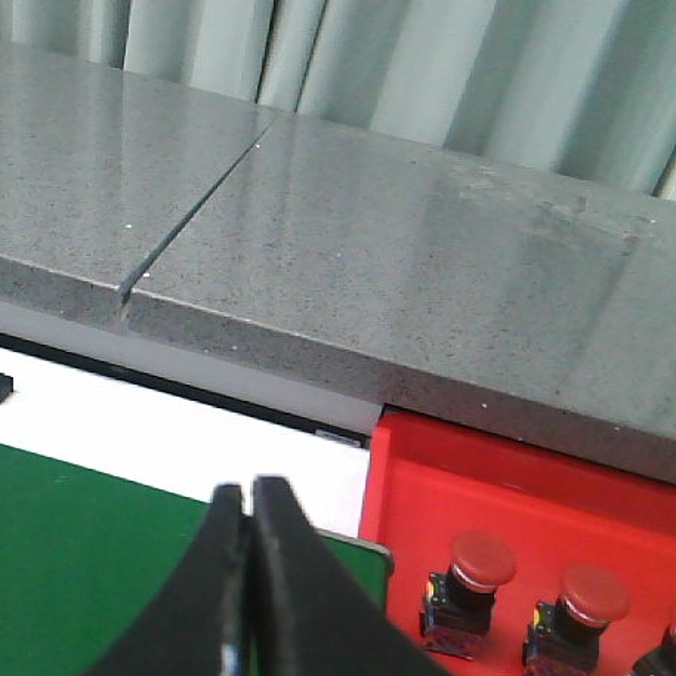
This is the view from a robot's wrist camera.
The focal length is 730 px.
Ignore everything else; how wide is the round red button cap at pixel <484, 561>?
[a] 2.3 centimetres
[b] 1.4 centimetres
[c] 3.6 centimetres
[c]
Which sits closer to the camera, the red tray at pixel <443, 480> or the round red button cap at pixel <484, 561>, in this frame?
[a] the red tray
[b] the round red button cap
[b]
